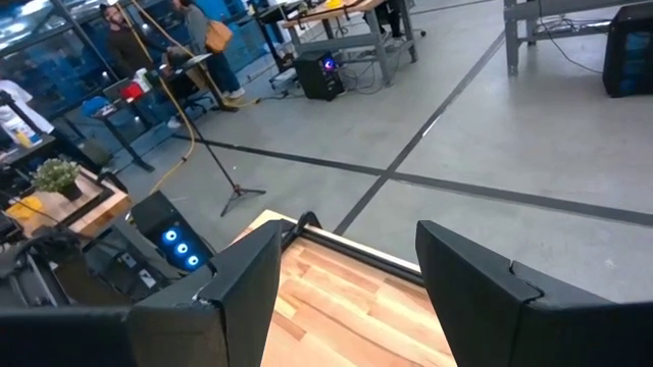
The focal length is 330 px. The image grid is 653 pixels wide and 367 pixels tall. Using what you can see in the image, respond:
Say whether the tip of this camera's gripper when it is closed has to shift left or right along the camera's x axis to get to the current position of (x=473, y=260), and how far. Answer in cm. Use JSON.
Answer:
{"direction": "right", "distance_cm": 2.4}

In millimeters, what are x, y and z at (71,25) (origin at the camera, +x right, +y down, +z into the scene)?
(-3017, -1861, 3928)

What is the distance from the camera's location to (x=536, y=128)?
2.256 metres

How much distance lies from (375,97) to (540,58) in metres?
1.515

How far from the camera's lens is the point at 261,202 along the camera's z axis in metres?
2.742

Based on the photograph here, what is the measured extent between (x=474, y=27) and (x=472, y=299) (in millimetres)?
4806

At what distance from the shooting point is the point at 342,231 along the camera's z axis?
6.999 feet

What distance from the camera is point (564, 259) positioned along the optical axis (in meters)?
1.491

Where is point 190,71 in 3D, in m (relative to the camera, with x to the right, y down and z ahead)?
(-1.926, -1.575, 4.736)

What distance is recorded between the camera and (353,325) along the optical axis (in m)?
0.631

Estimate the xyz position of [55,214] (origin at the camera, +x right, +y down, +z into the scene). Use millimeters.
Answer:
(-1319, 160, 1613)

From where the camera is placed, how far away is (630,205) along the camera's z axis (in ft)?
5.207

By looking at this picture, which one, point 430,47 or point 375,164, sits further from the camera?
point 430,47

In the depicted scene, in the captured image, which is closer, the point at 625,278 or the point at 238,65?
the point at 625,278

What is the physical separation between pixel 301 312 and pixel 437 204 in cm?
153.5

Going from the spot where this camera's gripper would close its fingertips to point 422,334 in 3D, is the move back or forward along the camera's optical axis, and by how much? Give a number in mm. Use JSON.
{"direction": "forward", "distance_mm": 462}

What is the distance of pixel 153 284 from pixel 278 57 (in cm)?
403.7

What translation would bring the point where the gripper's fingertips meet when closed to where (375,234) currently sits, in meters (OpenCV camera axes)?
(0.297, 0.302, 1.909)

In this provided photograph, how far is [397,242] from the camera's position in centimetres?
191.7

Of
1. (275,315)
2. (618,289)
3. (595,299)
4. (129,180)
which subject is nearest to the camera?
(595,299)

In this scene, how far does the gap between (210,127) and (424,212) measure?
139.63 inches

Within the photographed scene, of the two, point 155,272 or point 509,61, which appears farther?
point 509,61

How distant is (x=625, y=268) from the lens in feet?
4.520

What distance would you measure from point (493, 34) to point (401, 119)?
1.808 metres

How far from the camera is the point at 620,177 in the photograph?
5.662 ft

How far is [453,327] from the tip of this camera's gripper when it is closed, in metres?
0.038

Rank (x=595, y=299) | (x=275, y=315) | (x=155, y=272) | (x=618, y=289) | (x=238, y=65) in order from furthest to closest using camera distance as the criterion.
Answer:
(x=238, y=65)
(x=155, y=272)
(x=618, y=289)
(x=275, y=315)
(x=595, y=299)
